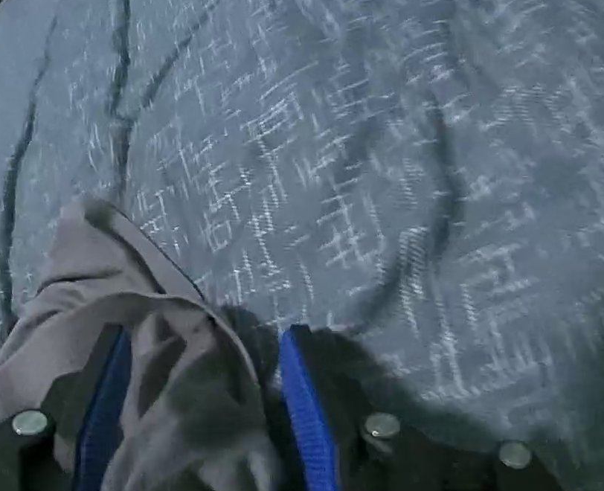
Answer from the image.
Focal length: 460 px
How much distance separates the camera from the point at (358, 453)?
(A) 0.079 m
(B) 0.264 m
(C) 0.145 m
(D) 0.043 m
A
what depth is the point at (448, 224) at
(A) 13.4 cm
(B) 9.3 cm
A
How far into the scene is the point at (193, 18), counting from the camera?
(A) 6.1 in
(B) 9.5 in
B
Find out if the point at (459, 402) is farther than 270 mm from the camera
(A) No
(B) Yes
A
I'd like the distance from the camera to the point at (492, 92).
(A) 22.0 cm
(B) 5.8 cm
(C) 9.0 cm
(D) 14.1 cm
D
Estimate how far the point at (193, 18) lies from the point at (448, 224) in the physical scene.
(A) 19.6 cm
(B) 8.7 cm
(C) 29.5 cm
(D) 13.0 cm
A
